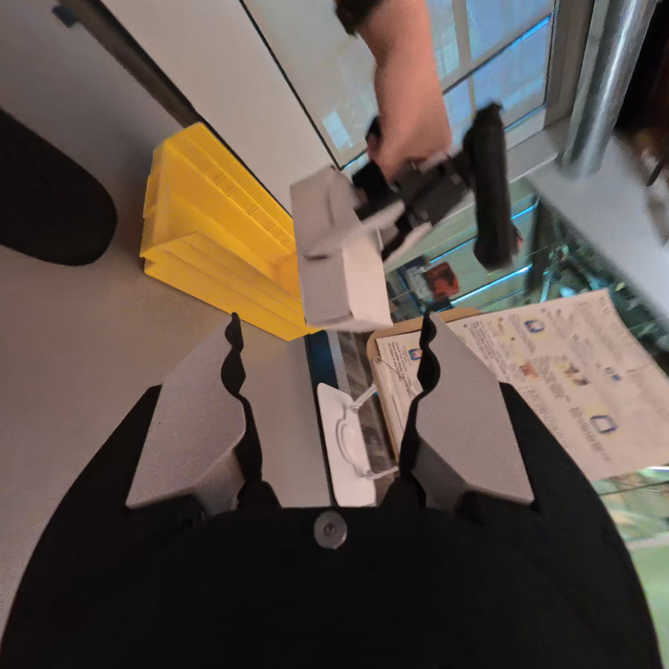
[INFO] the instruction sheet at pixel (x=543, y=380) depth value: 0.45 metres
[INFO] the grey table at pixel (x=79, y=347) depth value: 0.23 metres
[INFO] the white plate-like holder at pixel (x=344, y=445) depth value: 0.54 metres
[INFO] the point at (x=139, y=22) depth value: 1.80 metres
[INFO] the point at (x=399, y=266) depth value: 3.86 metres
[INFO] the point at (x=244, y=153) depth value: 2.55 metres
[INFO] depth reading for the point at (x=536, y=134): 2.99 metres
[INFO] nearest pick (the point at (x=653, y=326), the point at (x=338, y=48)): the point at (x=338, y=48)
